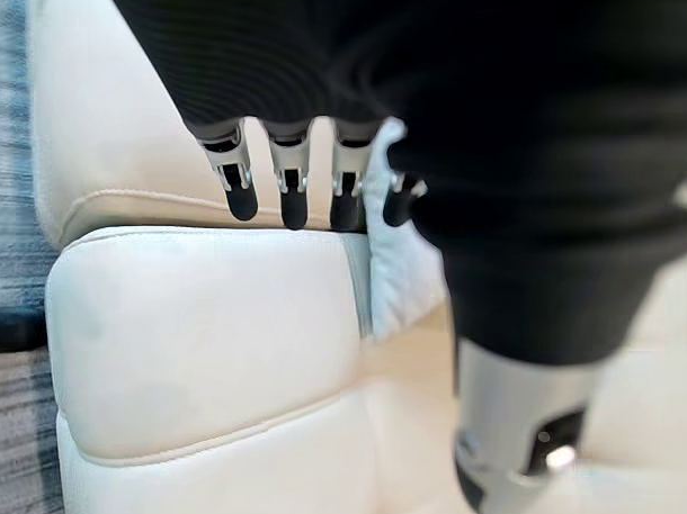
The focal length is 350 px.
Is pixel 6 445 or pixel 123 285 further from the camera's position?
pixel 6 445

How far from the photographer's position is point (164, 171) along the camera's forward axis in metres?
0.302

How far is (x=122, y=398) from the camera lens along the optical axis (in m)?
0.271

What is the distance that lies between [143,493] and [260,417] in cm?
10.6

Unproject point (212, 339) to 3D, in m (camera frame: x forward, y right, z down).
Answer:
(0.308, -0.117, 0.074)

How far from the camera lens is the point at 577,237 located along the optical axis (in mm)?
47

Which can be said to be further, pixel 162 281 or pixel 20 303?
pixel 20 303

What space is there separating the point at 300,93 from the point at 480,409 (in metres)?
0.075

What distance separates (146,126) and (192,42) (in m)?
0.272

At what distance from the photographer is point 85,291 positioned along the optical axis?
27.3 centimetres

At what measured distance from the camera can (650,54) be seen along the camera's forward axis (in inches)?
1.53

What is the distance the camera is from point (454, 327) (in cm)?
6.6

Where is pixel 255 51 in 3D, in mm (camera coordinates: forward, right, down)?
(67, -16, -38)

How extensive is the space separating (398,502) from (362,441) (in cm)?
12.6

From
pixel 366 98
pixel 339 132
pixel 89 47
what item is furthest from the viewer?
pixel 89 47

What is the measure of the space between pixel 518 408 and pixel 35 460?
0.710 meters

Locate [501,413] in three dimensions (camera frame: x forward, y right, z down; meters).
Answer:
(0.061, 0.029, 0.028)

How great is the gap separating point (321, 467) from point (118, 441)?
0.666 feet

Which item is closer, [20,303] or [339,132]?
[339,132]

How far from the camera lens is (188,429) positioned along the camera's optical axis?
28.7 cm

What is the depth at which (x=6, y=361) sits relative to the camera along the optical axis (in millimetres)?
494

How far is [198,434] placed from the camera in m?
0.291

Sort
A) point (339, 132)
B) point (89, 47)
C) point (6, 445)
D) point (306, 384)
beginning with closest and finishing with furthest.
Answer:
point (339, 132), point (89, 47), point (306, 384), point (6, 445)
